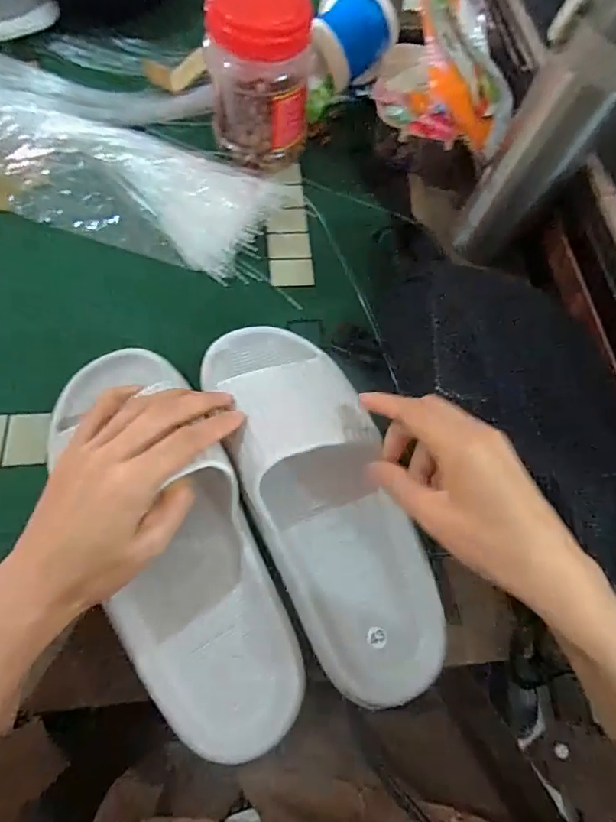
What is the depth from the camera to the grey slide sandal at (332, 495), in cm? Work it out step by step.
Opposite edges: (258, 327), (404, 702)
Physical span across the view ≈ 27.2 cm
Span in the image = sqrt((404 - 258)^2 + (702 - 327)^2) = 402 px
Focal length ≈ 500 px
Depth = focal length * physical span / span in the image = 500 * 27.2 / 402 = 33.8 cm
